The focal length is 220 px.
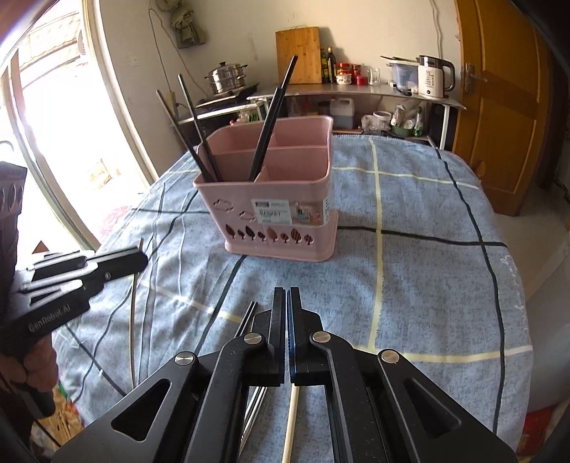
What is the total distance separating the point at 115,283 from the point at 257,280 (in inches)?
10.34

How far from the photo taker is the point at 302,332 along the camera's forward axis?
0.273ft

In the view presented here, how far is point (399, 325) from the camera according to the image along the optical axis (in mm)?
181

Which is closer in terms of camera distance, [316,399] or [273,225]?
[316,399]

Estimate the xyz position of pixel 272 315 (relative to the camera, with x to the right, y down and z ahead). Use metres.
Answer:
(-0.005, 0.034, 0.096)

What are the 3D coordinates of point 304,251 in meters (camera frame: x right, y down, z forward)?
(0.024, 0.014, 0.255)

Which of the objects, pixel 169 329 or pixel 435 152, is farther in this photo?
pixel 435 152

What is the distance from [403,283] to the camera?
8.29 inches

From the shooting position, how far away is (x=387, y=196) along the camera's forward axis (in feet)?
1.021

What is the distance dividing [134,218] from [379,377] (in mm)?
514

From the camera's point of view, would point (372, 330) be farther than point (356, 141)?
No

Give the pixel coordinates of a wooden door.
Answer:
[498,107]

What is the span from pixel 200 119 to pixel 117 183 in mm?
2458

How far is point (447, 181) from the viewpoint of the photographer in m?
0.317

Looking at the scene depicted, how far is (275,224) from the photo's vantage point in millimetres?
236

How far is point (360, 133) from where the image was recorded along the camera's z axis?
4.097 feet

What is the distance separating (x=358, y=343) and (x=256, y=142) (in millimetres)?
257

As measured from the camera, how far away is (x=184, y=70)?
1.173 metres

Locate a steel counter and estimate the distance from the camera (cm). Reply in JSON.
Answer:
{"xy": [356, 90], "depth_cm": 89.7}
